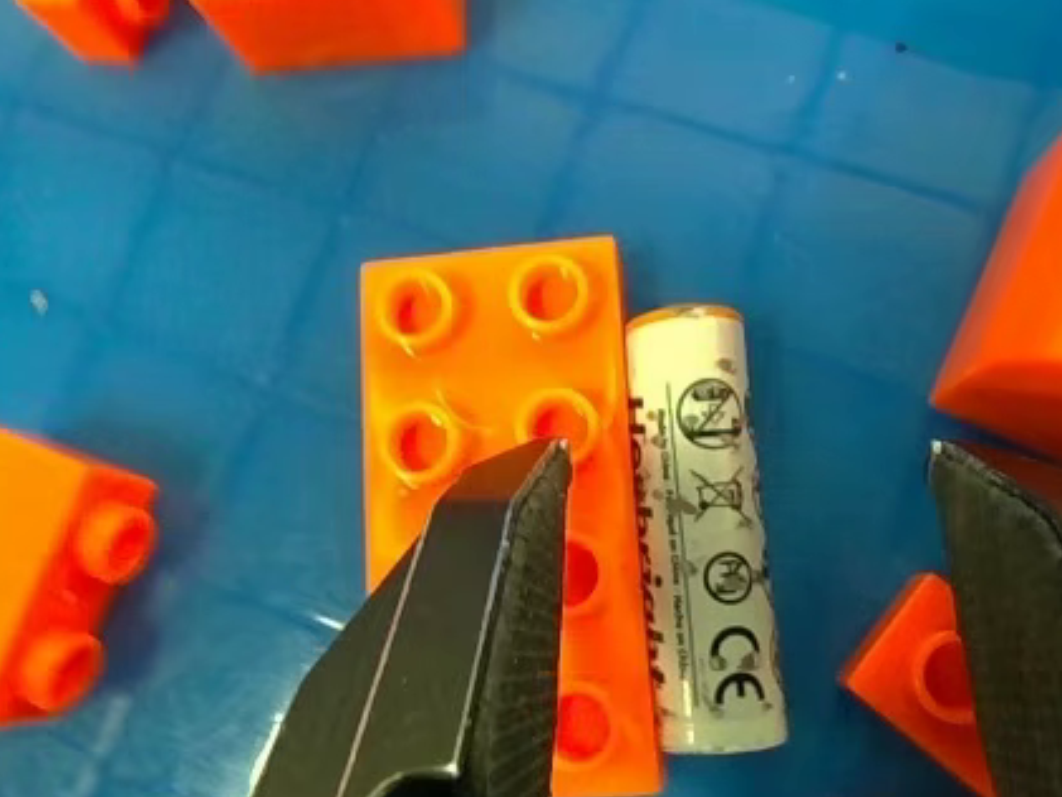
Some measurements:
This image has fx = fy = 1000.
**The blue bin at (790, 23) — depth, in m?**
It's 0.137 metres away.

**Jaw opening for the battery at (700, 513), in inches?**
I'd put it at 0.6 inches.

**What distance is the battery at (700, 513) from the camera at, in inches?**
Around 4.4 inches.

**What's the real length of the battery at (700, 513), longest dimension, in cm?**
It's about 5.0 centimetres long.

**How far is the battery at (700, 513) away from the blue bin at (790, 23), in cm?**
Looks like 7.1 centimetres.

